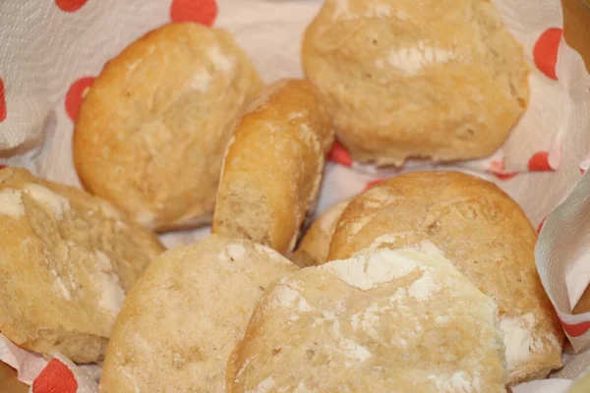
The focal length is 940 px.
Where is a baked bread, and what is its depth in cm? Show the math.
Location: (469, 248)
Opposite edges: (381, 183), (561, 332)
Span in pixels = sqrt((561 - 381)**2 + (332 - 183)**2) = 234 px
True span ~ 9.0 cm
Depth = focal length * true span / span in pixels = 940 * 9.0 / 234 = 36.2 cm
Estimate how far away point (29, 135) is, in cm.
39.7
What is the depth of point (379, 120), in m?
0.401
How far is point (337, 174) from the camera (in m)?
0.439
